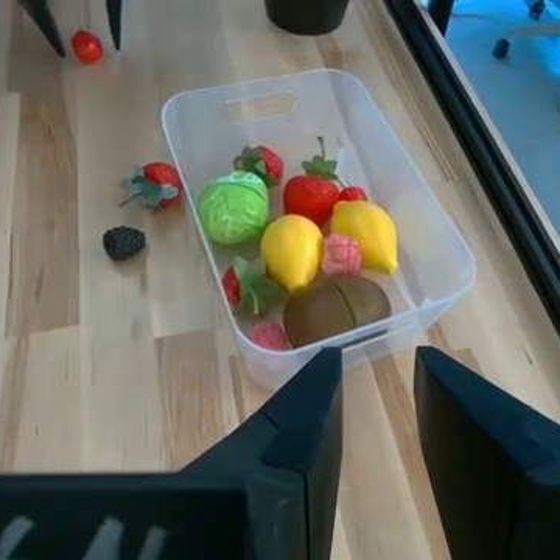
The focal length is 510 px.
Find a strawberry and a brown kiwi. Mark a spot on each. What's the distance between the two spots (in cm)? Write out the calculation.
Strawberry: pixel (159, 185), depth: about 35.1 cm
Brown kiwi: pixel (336, 308), depth: about 30.1 cm
Gap in the image plane: about 14.9 cm
Depth gap = 35.1 - 30.1 = 5.0 cm
Straight-line distance = sqrt(gap in the image plane^2 + depth gap^2) = sqrt(14.9^2 + 5.0^2) = 15.7 cm
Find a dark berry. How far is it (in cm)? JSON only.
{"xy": [123, 240], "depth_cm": 33.5}
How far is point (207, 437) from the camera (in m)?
0.29
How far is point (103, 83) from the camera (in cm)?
43.2
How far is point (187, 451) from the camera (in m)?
0.29
